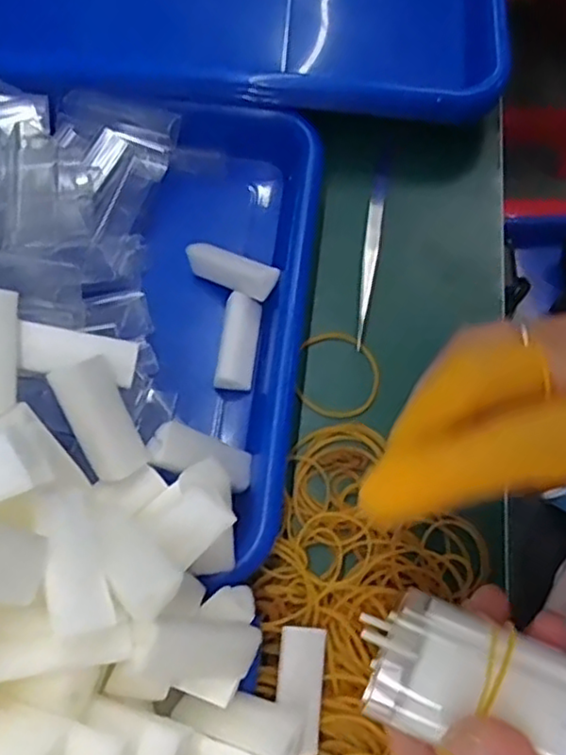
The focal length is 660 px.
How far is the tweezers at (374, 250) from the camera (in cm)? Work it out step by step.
Edge pixels: (385, 149), (358, 351)
True size across the view ≈ 10.9 cm
Size in pixels = √((385 - 358)² + (351 - 149)²) = 204 px
Depth = focal length · true size / size in pixels = 660 · 10.9 / 204 = 35.3 cm
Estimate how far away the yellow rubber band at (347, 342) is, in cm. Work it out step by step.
Edge pixels: (338, 331), (338, 420)
True size across the view ≈ 4.5 cm
Size in pixels = 420 - 331 = 89 px
Depth = focal length · true size / size in pixels = 660 · 4.5 / 89 = 33.4 cm
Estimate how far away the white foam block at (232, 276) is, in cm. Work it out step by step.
Edge pixels: (185, 250), (275, 286)
True size across the view ≈ 4.8 cm
Size in pixels = √((275 - 185)² + (286 - 250)²) = 97 px
Depth = focal length · true size / size in pixels = 660 · 4.8 / 97 = 32.7 cm
